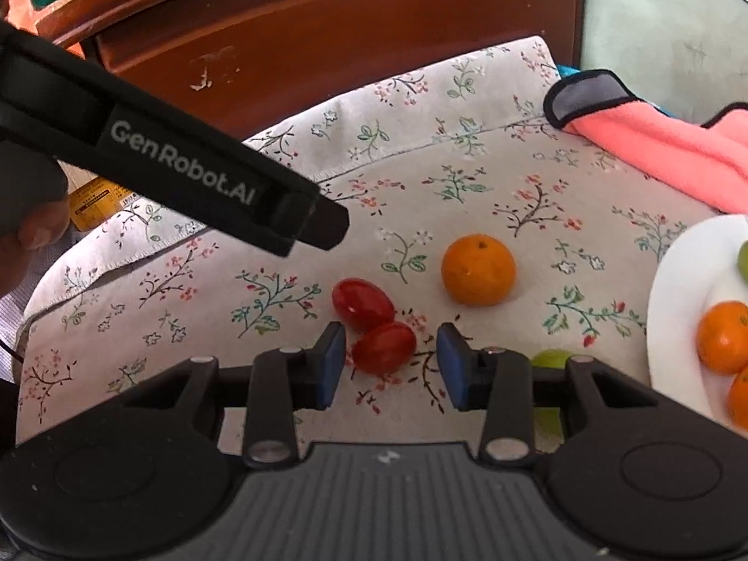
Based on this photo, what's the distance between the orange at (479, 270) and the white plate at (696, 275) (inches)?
Looks like 4.6 inches.
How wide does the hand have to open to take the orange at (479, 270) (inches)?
I'd say 1.3 inches.
